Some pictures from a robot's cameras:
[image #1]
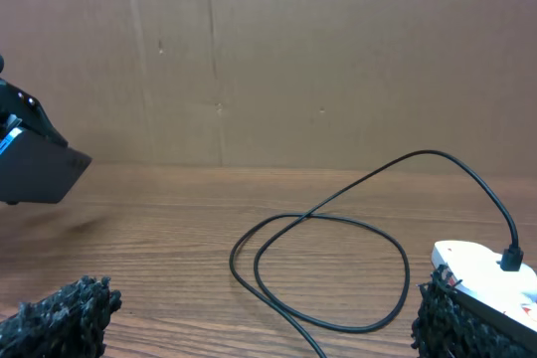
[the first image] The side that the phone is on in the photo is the left.
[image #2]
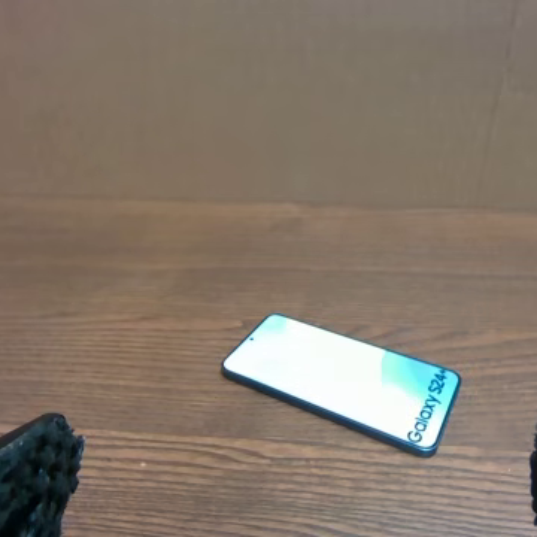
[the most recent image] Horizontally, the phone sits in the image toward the right.
